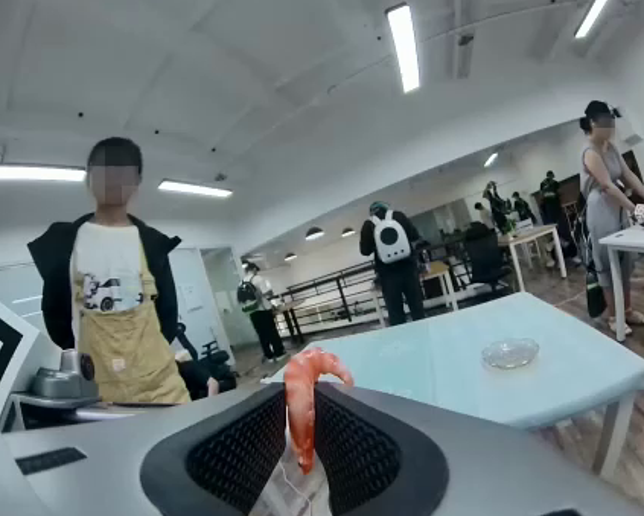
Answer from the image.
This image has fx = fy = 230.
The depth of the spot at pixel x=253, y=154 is 3.653 m.
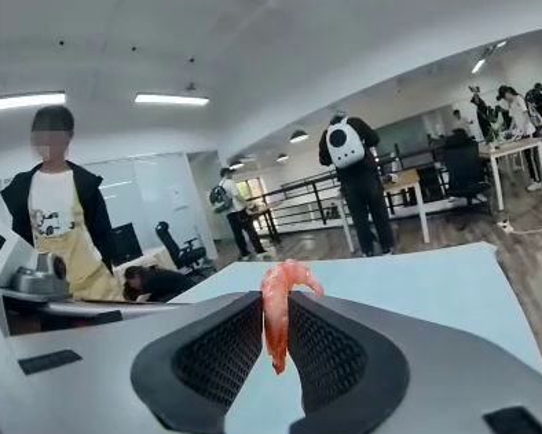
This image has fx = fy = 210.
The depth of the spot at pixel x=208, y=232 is 3.928 m.
